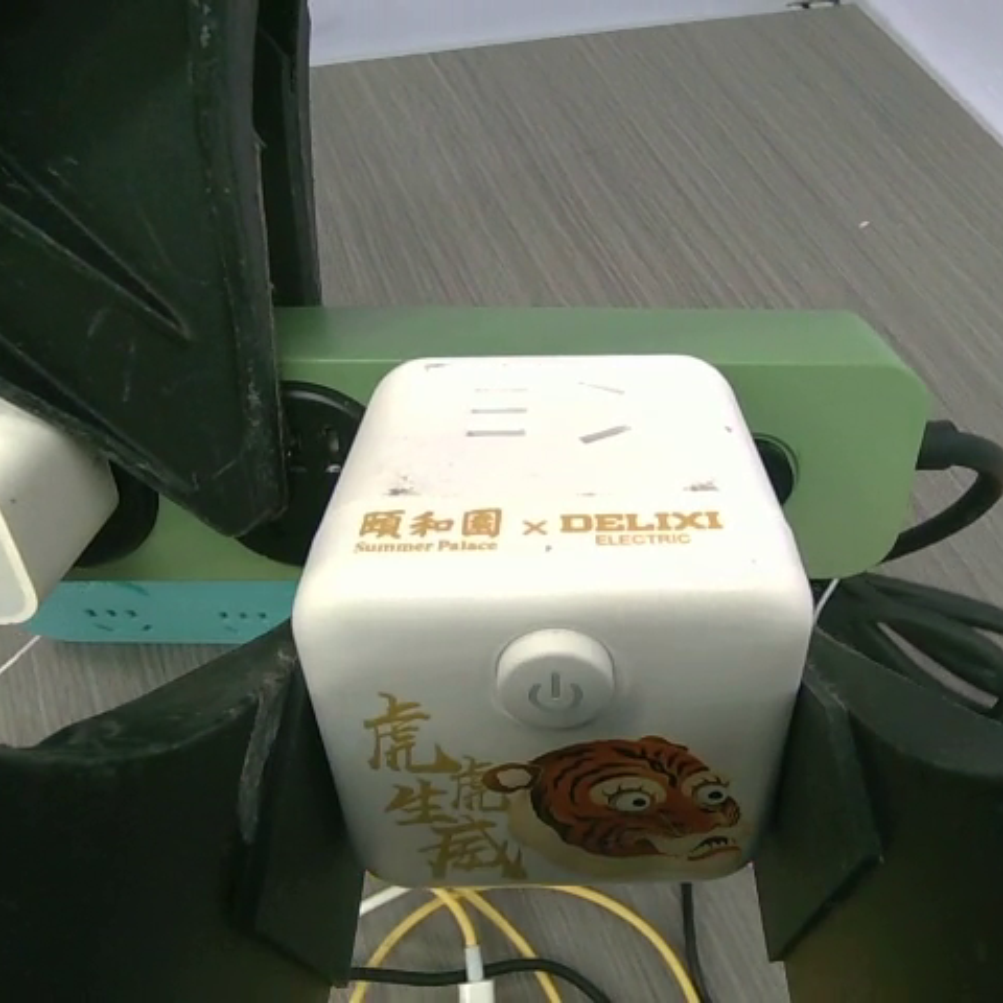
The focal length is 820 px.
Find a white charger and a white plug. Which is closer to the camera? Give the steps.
White charger: at (554, 617), depth: about 8.4 cm
White plug: at (11, 496), depth: about 11.2 cm
Comparison: 8.4 < 11.2
Closer to the camera: white charger
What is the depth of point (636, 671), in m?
0.09
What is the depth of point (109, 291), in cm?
11.5
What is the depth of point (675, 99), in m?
0.52
